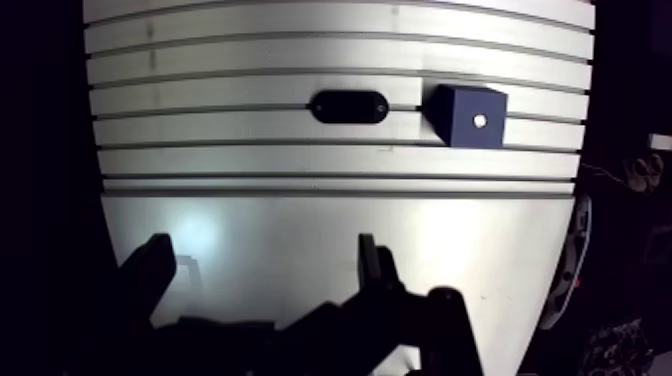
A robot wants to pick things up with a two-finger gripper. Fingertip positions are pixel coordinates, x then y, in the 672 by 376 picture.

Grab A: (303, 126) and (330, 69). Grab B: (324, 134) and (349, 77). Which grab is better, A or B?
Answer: B

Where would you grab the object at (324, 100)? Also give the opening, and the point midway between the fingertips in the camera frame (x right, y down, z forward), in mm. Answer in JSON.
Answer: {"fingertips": [[349, 128], [350, 84]], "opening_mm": 62, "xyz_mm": [25, -125, 513]}

